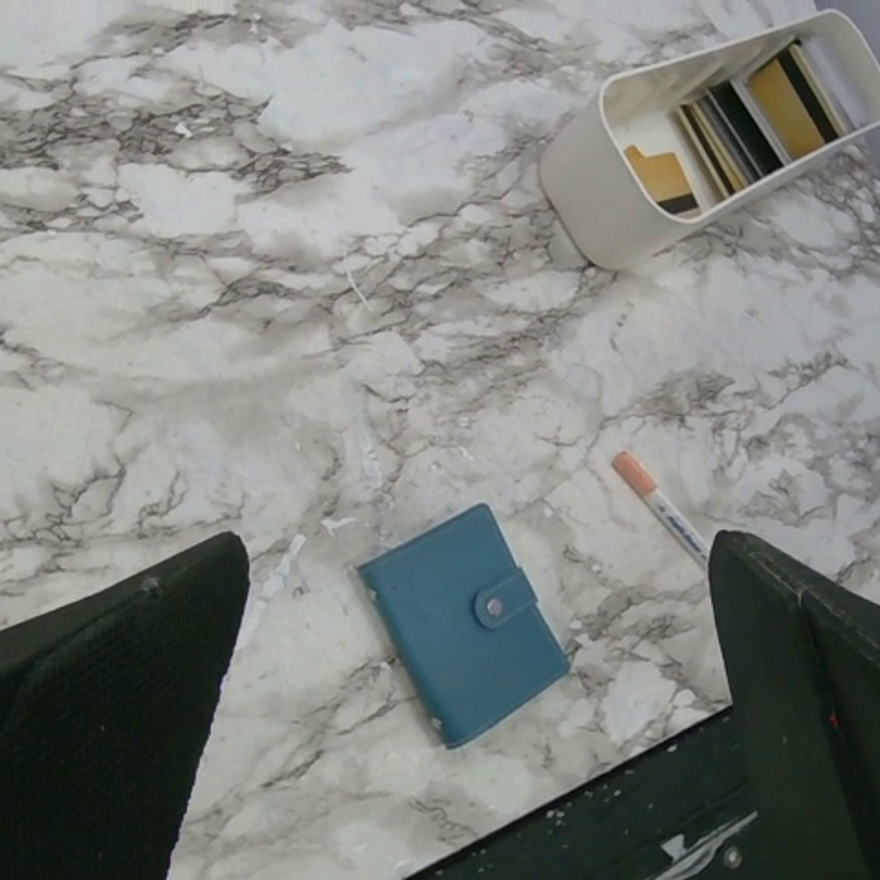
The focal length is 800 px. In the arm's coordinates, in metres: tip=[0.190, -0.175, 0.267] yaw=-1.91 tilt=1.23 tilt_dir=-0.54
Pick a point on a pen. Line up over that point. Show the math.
Pen: pixel (626, 462)
Where the gripper would land: (218, 635)
Error right in the picture ≈ 0.236 m
Error up in the picture ≈ 0.114 m
Picture right, in the arm's axes = (cos(yaw), sin(yaw)) = (cos(-1.91), sin(-1.91)) = (-0.333, -0.943)
Picture up, in the arm's axes = (-sin(yaw), cos(yaw)) = (0.943, -0.333)
Move = error right × picture right + error up × picture up = 0.236 × (-0.333, -0.943) + 0.114 × (0.943, -0.333) = (0.029, -0.261) m
New position = tip + move = (0.190, -0.175) + (0.029, -0.261) = (0.219, -0.436) m
Distance to move = √(0.029² + (-0.261)²) = 0.263 m
Lined up before the move (within 0.02 m)? 0.263 ≥ 0.02, so no
